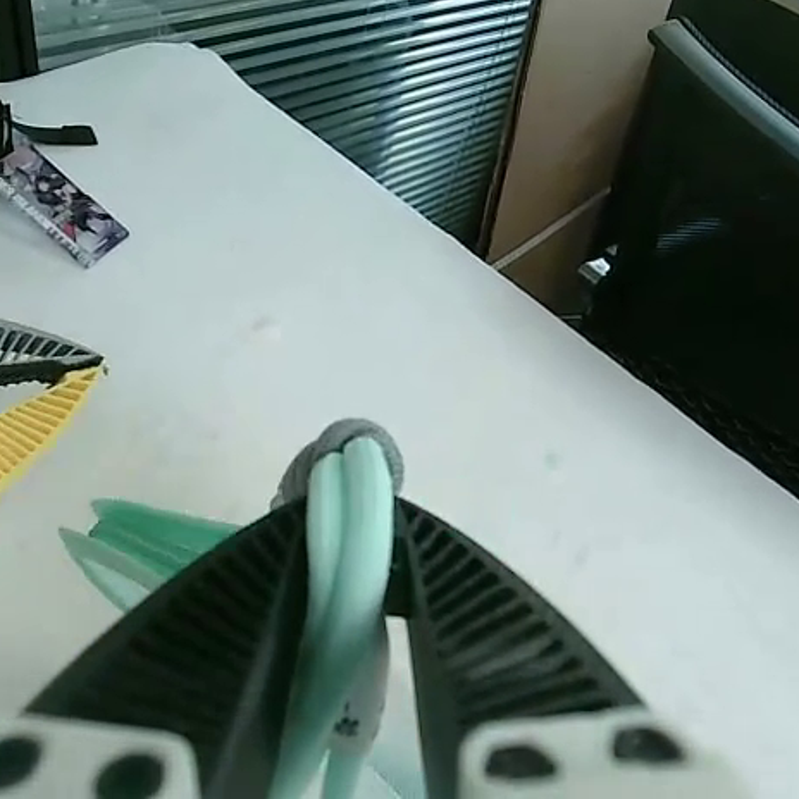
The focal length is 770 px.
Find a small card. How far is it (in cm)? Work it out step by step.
Location: (66, 212)
Edge pixels: (5, 159), (109, 252)
Size in pixels = sqrt((109 - 5)**2 + (252 - 159)**2) = 140 px
Actual size ~ 9.5 cm
Distance from the camera = focal length * actual size / size in pixels = 770 * 9.5 / 140 = 52.2 cm
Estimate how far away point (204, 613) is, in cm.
10.2
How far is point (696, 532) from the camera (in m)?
0.501
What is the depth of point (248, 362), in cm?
52.4
